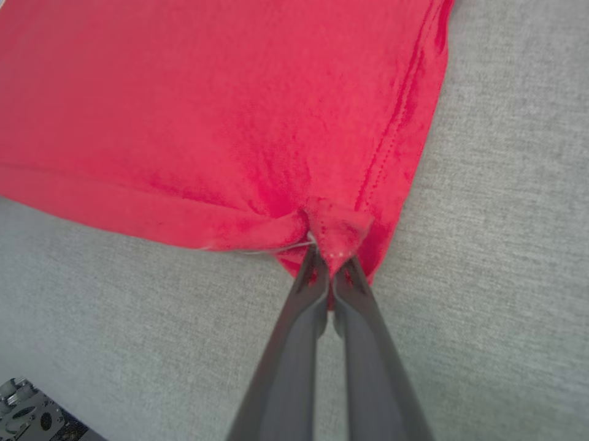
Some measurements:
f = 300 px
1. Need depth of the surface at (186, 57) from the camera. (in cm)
Around 16.9 centimeters
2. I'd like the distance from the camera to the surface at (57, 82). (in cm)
Around 20.5 centimeters
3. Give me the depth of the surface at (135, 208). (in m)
Around 0.162 meters
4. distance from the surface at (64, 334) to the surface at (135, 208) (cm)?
Around 9.9 centimeters
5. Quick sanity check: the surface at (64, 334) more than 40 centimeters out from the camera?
Nope
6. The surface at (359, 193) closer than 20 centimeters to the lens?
Yep
